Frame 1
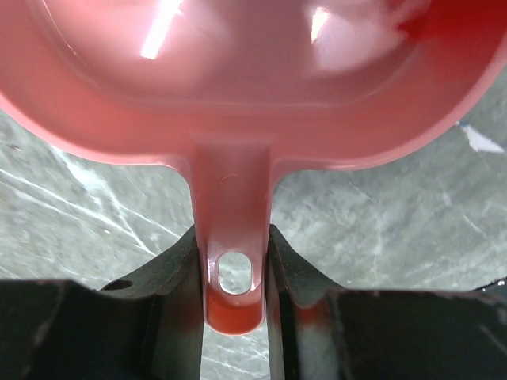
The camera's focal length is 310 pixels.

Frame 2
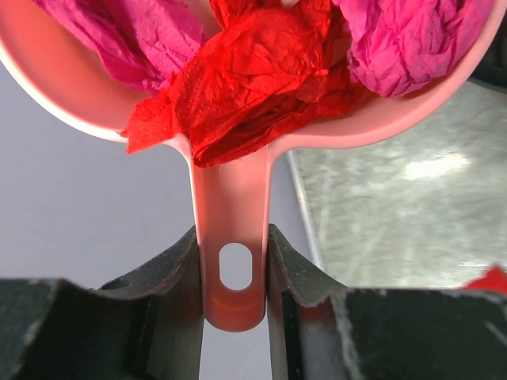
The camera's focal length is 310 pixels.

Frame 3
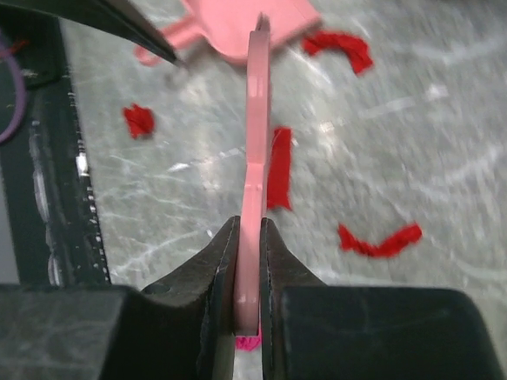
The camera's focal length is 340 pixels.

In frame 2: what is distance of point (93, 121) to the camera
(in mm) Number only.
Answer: 97
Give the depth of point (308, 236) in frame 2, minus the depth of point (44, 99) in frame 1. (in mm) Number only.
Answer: 406
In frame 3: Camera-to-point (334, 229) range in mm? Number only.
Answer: 372
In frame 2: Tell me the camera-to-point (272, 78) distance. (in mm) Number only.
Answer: 85
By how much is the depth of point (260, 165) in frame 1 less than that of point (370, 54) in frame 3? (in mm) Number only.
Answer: 279
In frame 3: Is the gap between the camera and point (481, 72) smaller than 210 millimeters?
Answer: No.
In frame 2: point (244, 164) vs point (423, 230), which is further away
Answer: point (423, 230)
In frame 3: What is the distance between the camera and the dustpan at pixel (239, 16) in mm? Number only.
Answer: 408
